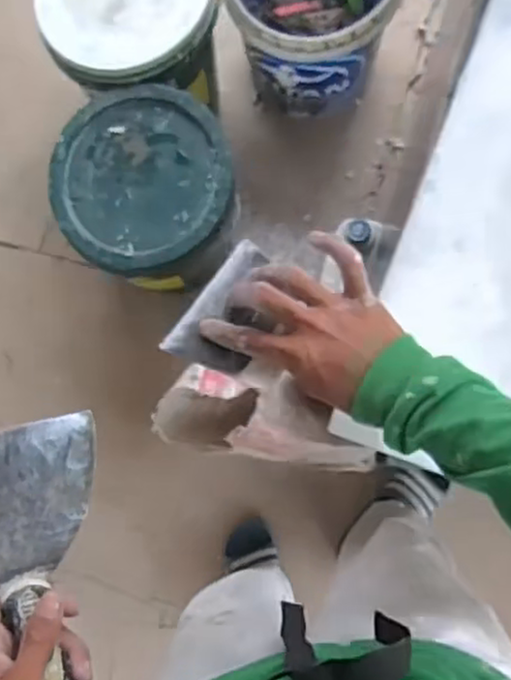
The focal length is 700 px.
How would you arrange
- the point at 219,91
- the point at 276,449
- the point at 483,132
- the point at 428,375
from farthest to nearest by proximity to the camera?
1. the point at 219,91
2. the point at 276,449
3. the point at 483,132
4. the point at 428,375

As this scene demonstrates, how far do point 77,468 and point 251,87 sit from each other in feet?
3.849

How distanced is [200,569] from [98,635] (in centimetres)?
24.8

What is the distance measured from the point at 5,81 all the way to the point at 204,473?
945 mm

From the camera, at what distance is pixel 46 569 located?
0.440 m

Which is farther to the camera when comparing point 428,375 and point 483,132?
point 483,132

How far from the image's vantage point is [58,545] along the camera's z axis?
444 mm

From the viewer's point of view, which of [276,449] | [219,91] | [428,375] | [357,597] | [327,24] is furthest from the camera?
[219,91]

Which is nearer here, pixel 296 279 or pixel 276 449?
pixel 296 279

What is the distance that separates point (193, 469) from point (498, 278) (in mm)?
889

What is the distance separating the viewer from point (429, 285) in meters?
0.628

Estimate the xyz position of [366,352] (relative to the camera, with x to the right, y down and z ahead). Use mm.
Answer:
(76, 11, 500)

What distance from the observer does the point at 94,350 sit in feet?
4.715

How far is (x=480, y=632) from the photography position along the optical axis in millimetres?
634

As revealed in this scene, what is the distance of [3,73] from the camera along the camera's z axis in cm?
153.0

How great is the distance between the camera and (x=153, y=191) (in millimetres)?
1152

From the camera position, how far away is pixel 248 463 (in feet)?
4.589

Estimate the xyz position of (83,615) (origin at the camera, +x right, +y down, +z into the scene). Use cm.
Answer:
(-35.2, 56.7, 135.8)

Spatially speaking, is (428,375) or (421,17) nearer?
(428,375)

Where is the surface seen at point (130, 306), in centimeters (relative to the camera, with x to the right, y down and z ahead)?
(-25.8, -6.5, 142.1)

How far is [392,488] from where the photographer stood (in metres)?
1.349

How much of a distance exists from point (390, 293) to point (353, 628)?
29.7cm

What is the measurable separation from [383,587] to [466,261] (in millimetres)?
345
